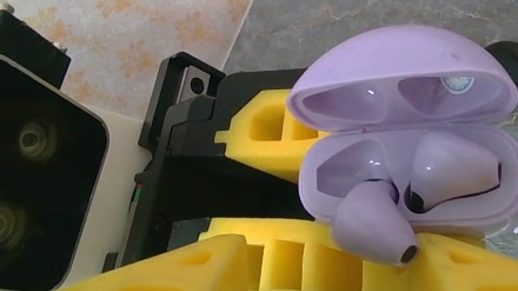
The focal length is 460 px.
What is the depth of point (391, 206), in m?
0.086
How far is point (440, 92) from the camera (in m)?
0.093
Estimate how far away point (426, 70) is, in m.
0.085
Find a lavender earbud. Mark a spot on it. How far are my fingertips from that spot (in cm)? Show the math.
Where the fingertips would meet: pixel (329, 254), depth ≈ 9.3 cm
Lavender earbud: pixel (371, 229), depth ≈ 8.3 cm
Ahead = object depth - fingertip depth = 8.3 - 9.3 = -1.0 cm
Right of the fingertips ≈ 0.8 cm
Down from the fingertips ≈ -0.9 cm
Straight-line distance = √(ahead² + right² + down²) = √((-1.0)² + 0.8² + (-0.9)²) = 1.6 cm
